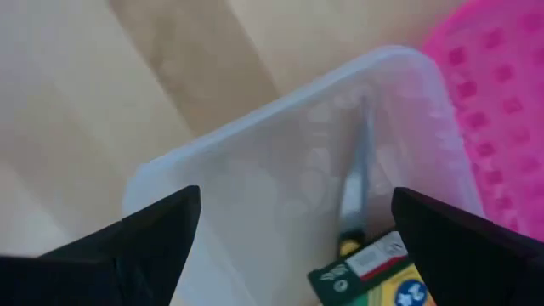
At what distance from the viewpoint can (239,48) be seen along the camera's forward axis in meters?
0.128

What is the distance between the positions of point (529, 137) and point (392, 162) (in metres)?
0.071

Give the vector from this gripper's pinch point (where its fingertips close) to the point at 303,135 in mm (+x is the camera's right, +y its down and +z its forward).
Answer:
(6, -28, 29)

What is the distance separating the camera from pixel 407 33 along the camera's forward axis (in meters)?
0.128

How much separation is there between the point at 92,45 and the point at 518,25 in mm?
199

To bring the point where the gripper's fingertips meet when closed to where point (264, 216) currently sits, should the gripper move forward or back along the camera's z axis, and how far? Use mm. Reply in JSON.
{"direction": "forward", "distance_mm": 40}

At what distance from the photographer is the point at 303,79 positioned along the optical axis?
0.132 metres

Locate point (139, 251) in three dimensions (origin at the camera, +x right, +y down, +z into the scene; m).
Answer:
(-0.032, 0.024, 0.066)

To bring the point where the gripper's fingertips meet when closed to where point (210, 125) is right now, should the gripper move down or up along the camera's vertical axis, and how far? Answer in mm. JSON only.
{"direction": "up", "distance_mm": 33}

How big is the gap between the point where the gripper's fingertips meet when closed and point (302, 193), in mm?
37

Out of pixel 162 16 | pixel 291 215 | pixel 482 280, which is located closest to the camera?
pixel 482 280

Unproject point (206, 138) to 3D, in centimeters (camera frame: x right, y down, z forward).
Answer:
(-3.1, -0.7, 13.8)

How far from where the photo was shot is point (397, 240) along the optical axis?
13.3 cm

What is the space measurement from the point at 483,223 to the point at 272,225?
0.317ft

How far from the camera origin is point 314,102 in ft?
0.442

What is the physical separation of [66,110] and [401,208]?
0.156m

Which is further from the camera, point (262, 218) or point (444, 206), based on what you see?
point (262, 218)

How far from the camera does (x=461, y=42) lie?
0.128 meters

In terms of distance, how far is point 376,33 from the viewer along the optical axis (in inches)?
5.03

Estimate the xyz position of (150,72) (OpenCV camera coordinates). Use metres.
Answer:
(-0.056, -0.038, 0.129)

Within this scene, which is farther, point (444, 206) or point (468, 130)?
point (468, 130)

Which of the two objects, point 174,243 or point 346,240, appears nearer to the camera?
point 174,243

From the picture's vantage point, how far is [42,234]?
0.148 metres

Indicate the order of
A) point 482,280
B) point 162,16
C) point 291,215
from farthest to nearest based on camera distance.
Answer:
point 291,215, point 162,16, point 482,280

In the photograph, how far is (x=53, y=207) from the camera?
0.145 m

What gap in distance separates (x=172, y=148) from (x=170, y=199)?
0.054m

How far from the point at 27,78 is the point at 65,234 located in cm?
8.2
